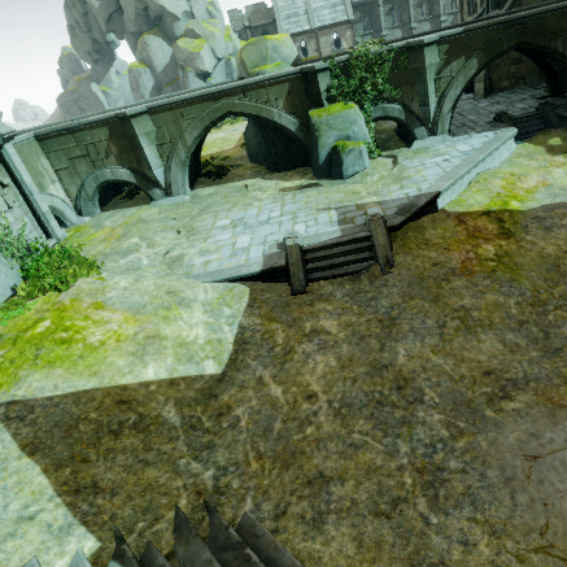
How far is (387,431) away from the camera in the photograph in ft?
29.0

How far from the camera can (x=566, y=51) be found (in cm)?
1777

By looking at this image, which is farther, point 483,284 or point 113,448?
point 483,284

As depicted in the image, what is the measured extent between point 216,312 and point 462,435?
761 cm

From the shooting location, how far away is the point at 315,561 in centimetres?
715

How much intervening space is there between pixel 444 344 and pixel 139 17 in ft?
172

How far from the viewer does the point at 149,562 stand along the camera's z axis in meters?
7.41

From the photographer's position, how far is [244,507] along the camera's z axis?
26.9 ft

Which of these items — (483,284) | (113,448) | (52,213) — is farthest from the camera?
(52,213)

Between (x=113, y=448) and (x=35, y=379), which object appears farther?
(x=35, y=379)

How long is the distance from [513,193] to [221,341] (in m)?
12.7

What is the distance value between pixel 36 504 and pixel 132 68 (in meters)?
51.0

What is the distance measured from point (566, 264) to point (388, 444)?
8293 mm

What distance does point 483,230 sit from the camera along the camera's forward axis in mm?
13759

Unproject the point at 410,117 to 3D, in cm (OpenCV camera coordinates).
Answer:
(653, -850, 1991)

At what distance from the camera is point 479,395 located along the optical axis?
9.04 meters

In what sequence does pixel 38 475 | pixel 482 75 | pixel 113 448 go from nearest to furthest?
pixel 38 475 < pixel 113 448 < pixel 482 75

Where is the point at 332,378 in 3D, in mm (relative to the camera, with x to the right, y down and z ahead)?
(1267, 2261, 10264)

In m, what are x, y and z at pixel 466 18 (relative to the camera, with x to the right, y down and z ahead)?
(16.54, -23.93, 33.97)

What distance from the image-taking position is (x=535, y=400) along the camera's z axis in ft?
27.6

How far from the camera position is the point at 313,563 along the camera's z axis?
281 inches

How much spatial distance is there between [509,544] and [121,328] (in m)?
10.3

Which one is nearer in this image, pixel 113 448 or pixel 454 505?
pixel 454 505
